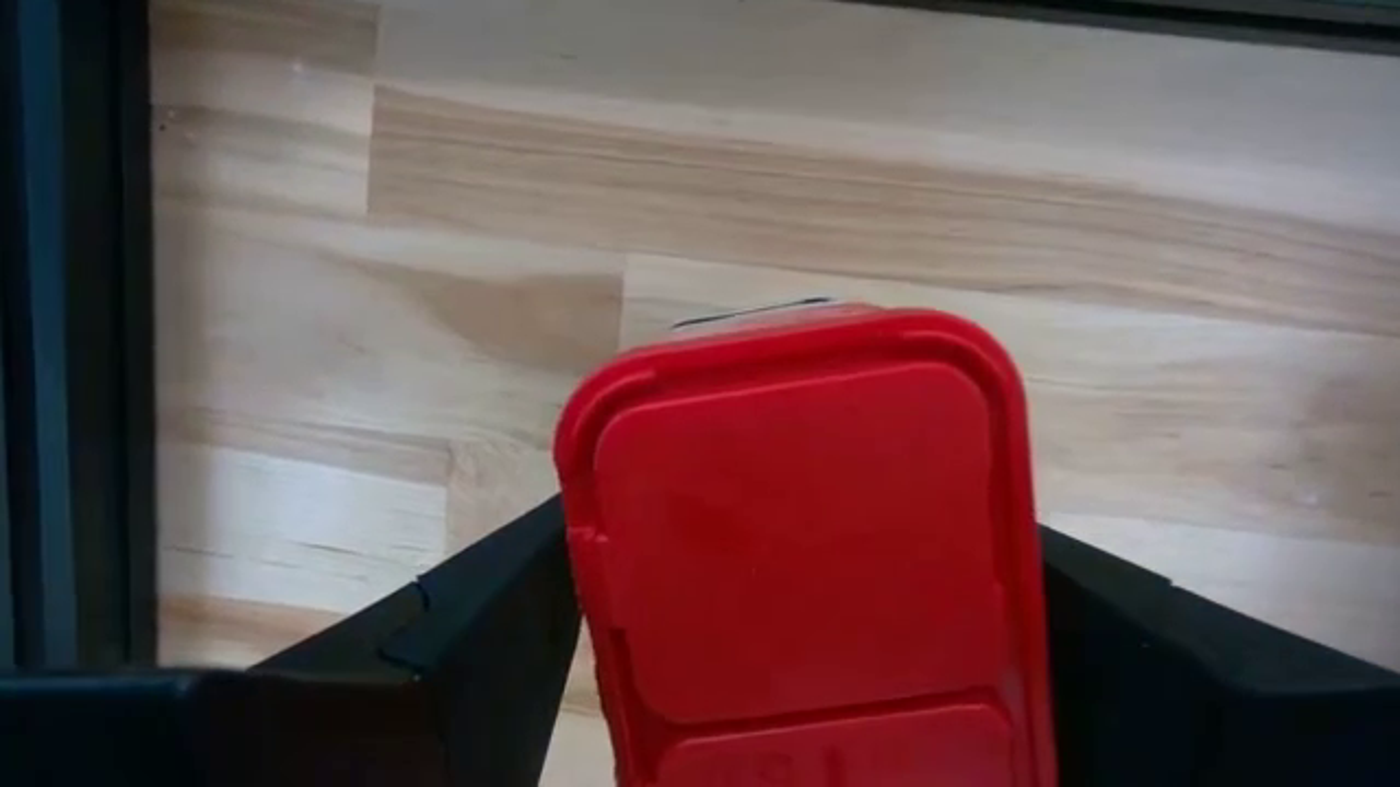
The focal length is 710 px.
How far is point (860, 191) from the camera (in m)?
0.142
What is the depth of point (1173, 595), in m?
0.073
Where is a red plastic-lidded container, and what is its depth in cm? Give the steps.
Location: (795, 451)
Edge pixels: (576, 574), (1036, 538)
Apparent span = √((1036 − 576)² + (574 − 538)²) = 461 px
Actual span ≈ 4.6 cm
Distance from the camera = focal length × actual span / apparent span = 710 × 4.6 / 461 = 7.1 cm
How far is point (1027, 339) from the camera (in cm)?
14.5
